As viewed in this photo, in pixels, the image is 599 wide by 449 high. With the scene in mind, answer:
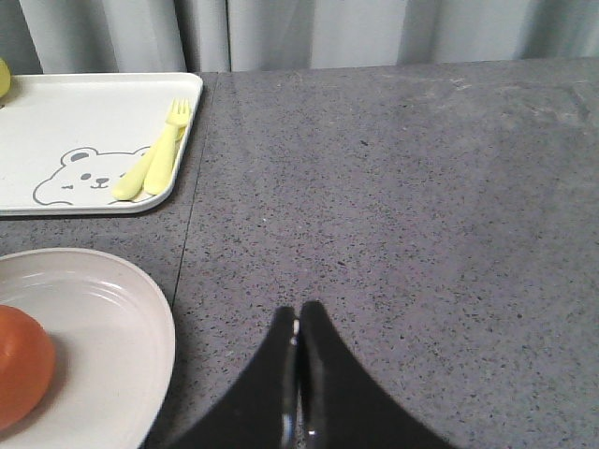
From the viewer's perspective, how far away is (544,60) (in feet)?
2.08

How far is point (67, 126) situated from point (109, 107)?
0.06 m

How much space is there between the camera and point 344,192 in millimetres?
423

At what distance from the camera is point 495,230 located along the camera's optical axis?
0.38m

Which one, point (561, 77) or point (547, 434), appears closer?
point (547, 434)

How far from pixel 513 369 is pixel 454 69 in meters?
0.44

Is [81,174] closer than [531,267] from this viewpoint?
No

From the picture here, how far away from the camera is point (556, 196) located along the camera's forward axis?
41.2cm

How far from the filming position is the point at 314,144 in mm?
484

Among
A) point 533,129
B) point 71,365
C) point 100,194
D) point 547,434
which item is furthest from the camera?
point 533,129

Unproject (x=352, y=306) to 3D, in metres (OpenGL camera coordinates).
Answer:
(0.039, -0.065, -0.324)

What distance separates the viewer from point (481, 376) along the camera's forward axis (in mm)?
283

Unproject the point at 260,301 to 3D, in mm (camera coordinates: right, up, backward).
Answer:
(-26, -63, -329)

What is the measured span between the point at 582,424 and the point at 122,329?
0.28 metres

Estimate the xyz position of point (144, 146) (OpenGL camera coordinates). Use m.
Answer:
(-0.158, 0.070, -0.481)

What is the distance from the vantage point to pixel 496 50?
63.9 centimetres

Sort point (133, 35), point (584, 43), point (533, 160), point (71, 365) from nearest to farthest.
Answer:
point (71, 365) → point (533, 160) → point (133, 35) → point (584, 43)

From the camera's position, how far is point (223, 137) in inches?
19.61

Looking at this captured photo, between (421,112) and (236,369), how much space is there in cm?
37.1

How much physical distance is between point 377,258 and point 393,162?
136 mm

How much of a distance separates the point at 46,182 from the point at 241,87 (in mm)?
259

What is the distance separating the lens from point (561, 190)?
1.374ft
